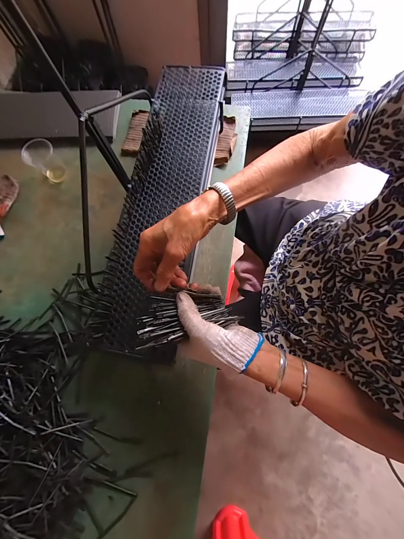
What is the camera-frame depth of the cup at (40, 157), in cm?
53.2
